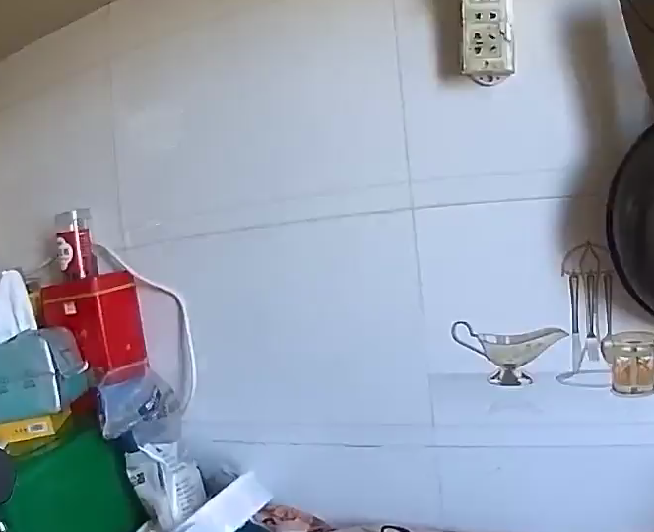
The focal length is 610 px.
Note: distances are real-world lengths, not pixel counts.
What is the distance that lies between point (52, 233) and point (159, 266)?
9.29 inches

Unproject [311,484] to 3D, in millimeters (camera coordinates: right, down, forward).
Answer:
(-26, 294, 793)

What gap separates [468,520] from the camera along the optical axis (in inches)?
27.91

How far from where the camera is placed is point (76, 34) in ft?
2.866

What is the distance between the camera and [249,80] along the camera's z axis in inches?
29.81

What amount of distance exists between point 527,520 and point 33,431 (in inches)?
25.64

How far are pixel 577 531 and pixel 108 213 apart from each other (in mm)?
786

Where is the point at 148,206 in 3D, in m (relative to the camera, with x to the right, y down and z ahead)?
(-0.256, -0.090, 0.843)

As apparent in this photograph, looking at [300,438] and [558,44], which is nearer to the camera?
[558,44]

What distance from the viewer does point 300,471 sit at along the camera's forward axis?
797 millimetres

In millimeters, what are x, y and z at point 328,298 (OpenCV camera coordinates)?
(2, 39, 748)

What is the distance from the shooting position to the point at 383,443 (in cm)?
74.2

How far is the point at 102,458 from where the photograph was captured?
725 mm

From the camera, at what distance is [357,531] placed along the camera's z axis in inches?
28.93

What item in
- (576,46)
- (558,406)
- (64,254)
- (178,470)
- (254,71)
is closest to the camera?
(576,46)

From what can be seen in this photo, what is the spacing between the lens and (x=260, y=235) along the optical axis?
0.775m

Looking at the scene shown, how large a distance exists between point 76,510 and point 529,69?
0.737 m

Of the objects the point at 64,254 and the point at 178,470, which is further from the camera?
the point at 64,254

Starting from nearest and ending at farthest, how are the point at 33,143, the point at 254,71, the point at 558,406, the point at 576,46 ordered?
the point at 576,46
the point at 558,406
the point at 254,71
the point at 33,143

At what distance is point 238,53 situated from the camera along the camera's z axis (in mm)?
759

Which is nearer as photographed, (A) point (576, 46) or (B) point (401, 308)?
(A) point (576, 46)

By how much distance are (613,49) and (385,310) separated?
40.0 cm

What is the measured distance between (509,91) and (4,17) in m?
0.721
